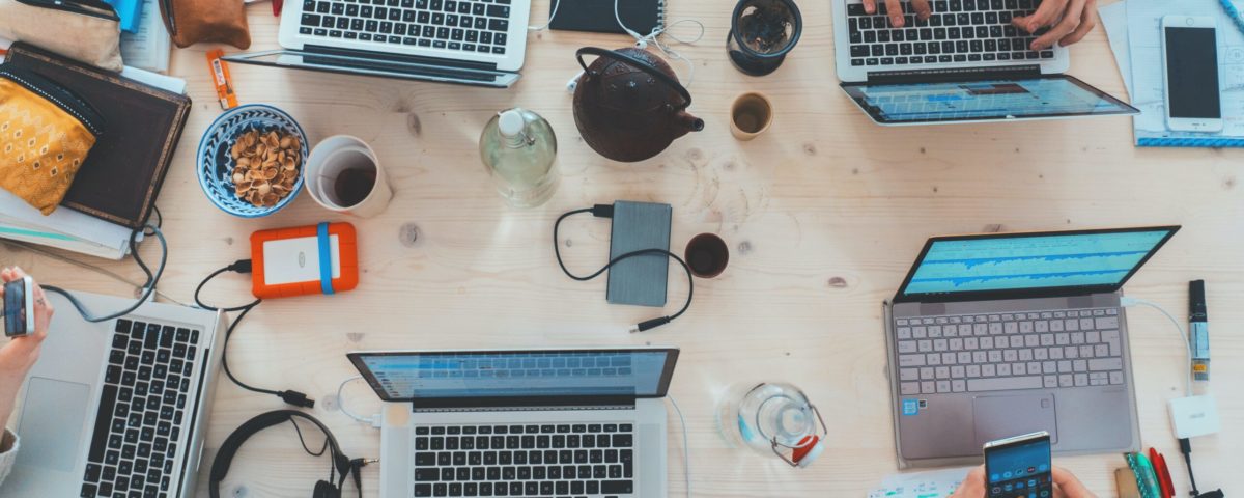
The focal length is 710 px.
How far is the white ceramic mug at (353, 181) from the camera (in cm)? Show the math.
Edges: (304, 181), (389, 181)
Actual span across the line of sight ≈ 12.0 cm
Span in pixels = 389 - 304 = 85 px
Distance = focal length * actual span / span in pixels = 710 * 12.0 / 85 = 100.2 cm
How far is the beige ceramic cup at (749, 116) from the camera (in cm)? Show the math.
Edges: (750, 92), (750, 140)
Actual span across the line of sight ≈ 7.0 cm
Span in pixels = 140 - 92 = 48 px
Distance = focal length * actual span / span in pixels = 710 * 7.0 / 48 = 103.5 cm
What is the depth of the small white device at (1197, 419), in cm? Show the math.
Edges: (1170, 417), (1219, 417)
Actual span across the line of sight ≈ 7.1 cm
Span in pixels = 1219 - 1170 = 49 px
Distance = focal length * actual span / span in pixels = 710 * 7.1 / 49 = 102.9 cm
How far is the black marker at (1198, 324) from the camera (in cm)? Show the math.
Edges: (1194, 280), (1202, 381)
Actual span across the line of sight ≈ 15.1 cm
Span in pixels = sqrt((1202 - 1194)^2 + (381 - 280)^2) = 101 px
Distance = focal length * actual span / span in pixels = 710 * 15.1 / 101 = 106.1 cm
